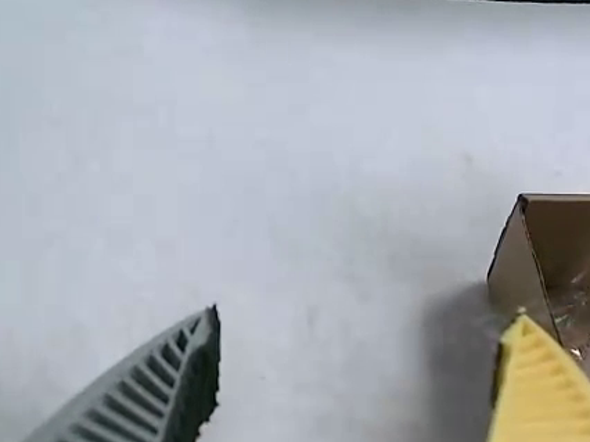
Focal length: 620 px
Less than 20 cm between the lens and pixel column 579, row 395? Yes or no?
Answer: Yes.
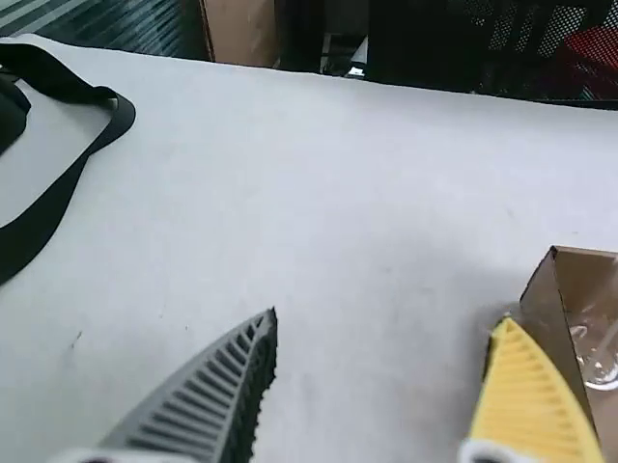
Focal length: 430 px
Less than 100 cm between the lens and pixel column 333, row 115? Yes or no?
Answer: Yes.
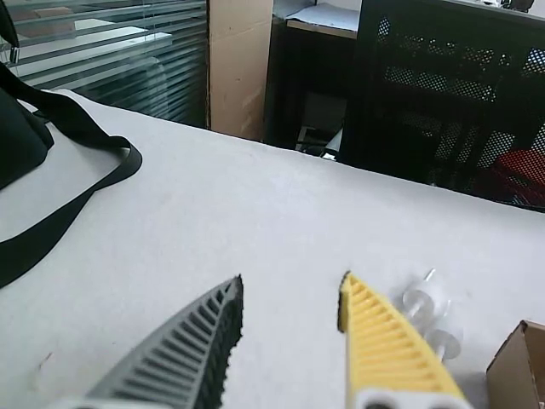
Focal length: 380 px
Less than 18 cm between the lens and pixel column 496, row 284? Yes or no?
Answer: No.
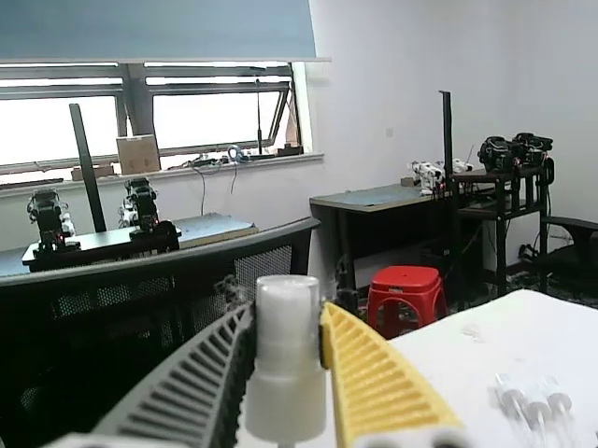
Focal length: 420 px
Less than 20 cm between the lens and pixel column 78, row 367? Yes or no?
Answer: No.
